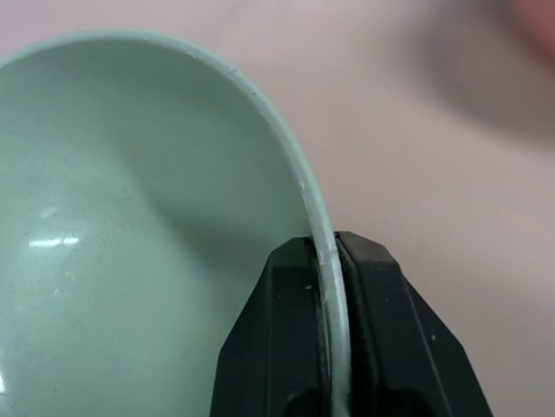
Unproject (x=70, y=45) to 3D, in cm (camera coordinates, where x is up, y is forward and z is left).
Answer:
(4.0, 11.1, 5.1)

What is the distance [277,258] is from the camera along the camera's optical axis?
0.08m

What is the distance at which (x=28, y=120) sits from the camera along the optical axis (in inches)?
5.08

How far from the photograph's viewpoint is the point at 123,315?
5.11 inches

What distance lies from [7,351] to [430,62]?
0.22 metres

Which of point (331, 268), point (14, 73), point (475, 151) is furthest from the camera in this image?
point (475, 151)

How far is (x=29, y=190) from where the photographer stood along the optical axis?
0.451ft

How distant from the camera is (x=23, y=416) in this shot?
13.0 centimetres

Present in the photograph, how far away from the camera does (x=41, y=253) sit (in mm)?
139

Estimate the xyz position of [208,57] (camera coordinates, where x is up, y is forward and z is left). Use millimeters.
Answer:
(30, 89, 13)

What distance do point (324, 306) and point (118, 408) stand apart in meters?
0.08

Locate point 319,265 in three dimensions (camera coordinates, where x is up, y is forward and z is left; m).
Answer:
(-0.009, 0.074, -0.007)

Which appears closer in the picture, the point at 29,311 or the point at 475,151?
the point at 29,311

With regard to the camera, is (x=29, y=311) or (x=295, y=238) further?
(x=29, y=311)

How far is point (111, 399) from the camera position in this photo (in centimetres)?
12.5

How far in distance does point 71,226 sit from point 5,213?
0.02 metres

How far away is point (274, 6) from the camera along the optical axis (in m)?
0.28

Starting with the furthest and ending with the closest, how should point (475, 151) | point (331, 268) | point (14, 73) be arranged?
point (475, 151), point (14, 73), point (331, 268)

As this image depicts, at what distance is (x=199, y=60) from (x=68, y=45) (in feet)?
0.14

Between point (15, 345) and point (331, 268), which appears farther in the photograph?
point (15, 345)

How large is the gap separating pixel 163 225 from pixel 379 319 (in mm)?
82

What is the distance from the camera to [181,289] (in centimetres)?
12.6
